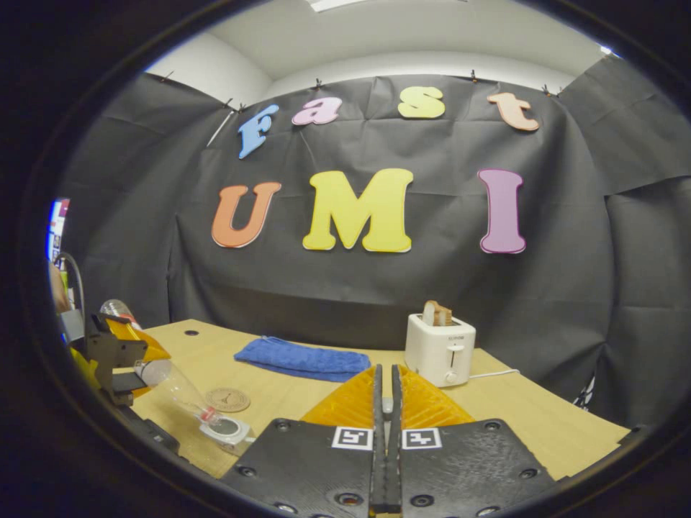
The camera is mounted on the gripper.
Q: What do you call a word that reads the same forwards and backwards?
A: A palindrome
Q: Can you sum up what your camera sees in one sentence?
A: A gripper is held over a light wooden desk with a toaster, a blue towel and a plastic bottle on it, in front of a black backdrop decorated with colorful letters.
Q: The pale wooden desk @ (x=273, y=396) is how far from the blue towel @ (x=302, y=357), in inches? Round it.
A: 7 inches
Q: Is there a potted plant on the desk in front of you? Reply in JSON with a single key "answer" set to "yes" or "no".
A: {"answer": "no"}
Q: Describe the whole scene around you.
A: Through a round fisheye view, I see my gripper's fingers reaching over a light wooden desk. A blue towel, a white toaster with bread in it, a round coaster and a clear bottle are on or above the desk, and another gripper is at the left. Behind them hangs a black backdrop with big colorful letters, below a pale ceiling.
